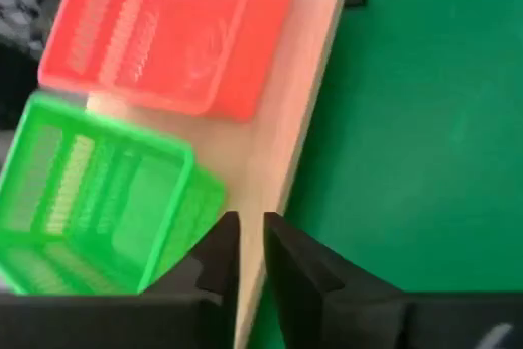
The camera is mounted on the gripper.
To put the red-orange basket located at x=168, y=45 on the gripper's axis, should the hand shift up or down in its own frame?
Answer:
Up
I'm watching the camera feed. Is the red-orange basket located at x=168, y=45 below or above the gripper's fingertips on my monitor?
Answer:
Above
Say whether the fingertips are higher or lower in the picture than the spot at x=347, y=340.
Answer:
Higher
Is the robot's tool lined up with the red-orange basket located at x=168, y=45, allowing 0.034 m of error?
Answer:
Nope
